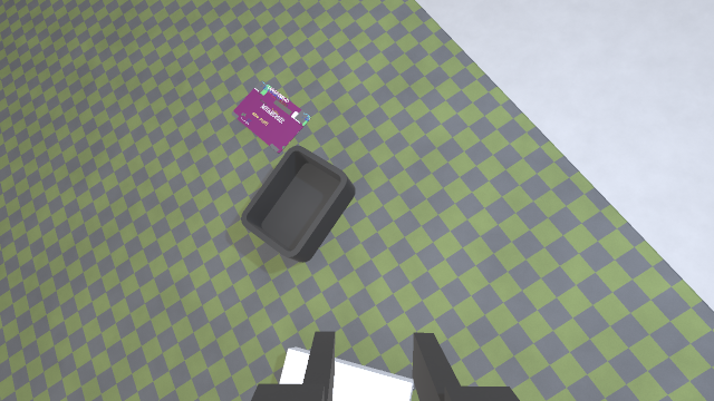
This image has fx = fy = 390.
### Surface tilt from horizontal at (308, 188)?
0°

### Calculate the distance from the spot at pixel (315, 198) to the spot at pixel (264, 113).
4.9 in

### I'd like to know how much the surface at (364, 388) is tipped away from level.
0°

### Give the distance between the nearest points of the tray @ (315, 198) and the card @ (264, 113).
1.1 in

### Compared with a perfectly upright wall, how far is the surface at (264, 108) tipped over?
90°

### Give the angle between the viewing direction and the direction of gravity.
21°

